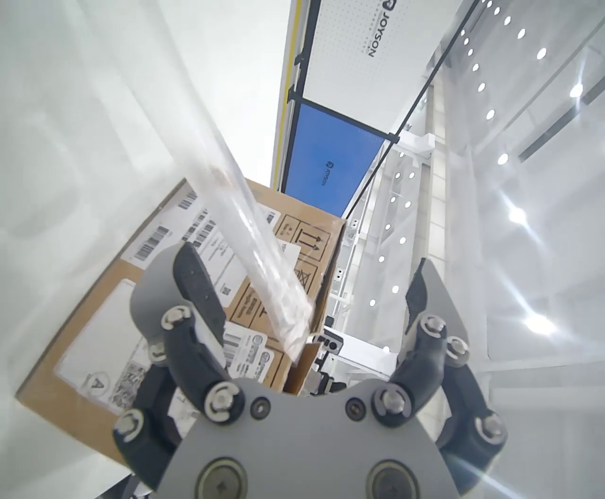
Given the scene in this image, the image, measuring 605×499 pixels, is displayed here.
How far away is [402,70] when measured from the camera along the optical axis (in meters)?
1.803

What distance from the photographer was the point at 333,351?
500 mm

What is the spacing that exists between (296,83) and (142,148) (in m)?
2.554

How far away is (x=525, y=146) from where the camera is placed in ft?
14.741

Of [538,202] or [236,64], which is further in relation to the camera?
[538,202]

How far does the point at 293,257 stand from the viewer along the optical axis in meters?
0.203

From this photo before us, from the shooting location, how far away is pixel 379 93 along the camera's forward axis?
1999mm

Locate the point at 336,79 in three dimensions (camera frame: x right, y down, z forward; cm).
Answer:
(26.3, -156.8, 202.6)

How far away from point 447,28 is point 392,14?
16.34 inches

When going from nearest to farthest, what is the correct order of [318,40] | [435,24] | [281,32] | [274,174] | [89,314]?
[89,314] → [281,32] → [435,24] → [318,40] → [274,174]

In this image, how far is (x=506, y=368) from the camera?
3980 mm

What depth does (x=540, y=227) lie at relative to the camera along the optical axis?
3992 mm

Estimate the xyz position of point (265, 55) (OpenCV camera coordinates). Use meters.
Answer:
(-0.051, -0.233, 0.261)

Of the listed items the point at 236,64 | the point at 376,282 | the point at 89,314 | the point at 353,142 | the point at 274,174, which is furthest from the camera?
the point at 376,282

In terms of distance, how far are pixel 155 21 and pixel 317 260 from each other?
198mm

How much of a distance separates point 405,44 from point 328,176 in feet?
4.935

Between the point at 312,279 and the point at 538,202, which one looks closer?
the point at 312,279

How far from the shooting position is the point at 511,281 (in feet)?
14.160

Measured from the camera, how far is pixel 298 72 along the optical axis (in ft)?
6.871

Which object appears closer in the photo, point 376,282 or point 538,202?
point 538,202

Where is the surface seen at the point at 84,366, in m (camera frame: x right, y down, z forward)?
(-0.147, 0.077, 0.138)

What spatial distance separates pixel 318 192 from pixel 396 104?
143.7cm

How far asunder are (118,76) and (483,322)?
613.9 cm
